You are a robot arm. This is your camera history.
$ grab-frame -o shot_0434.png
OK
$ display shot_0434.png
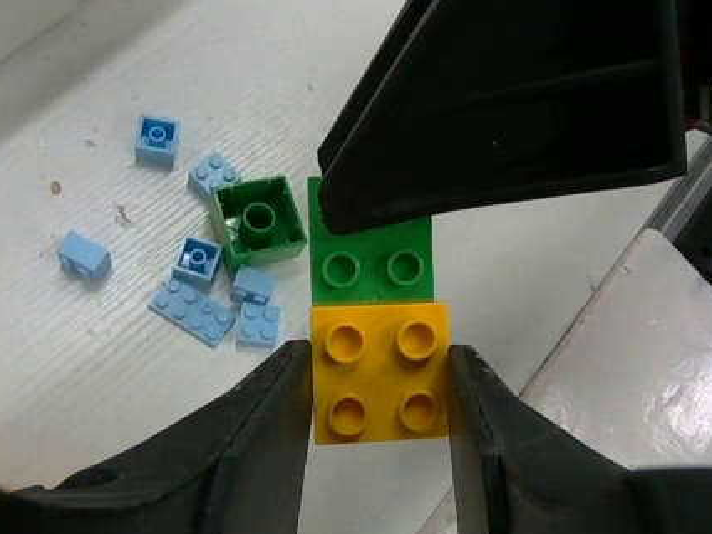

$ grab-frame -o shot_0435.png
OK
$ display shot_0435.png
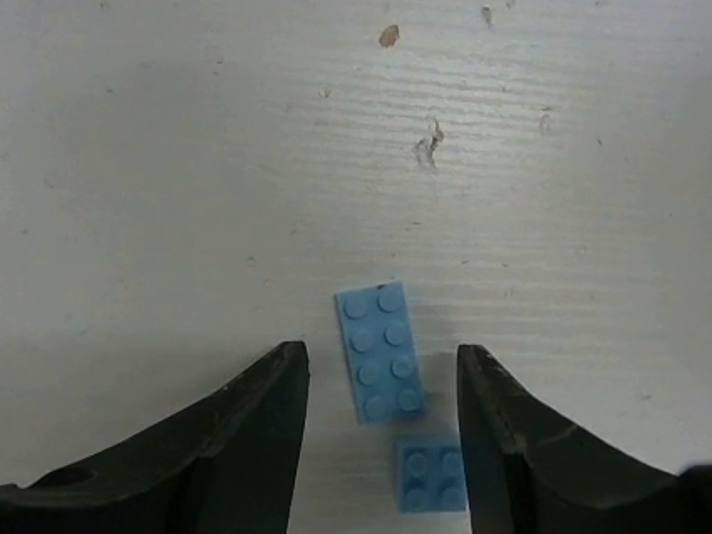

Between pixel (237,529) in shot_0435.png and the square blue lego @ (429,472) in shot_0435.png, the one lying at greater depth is the square blue lego @ (429,472) in shot_0435.png.
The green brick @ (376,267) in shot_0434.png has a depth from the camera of 6.4 in.
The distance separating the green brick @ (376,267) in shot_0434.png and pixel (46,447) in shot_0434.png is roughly 6.2 in.
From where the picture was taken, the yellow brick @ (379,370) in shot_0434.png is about 6.0 in away.
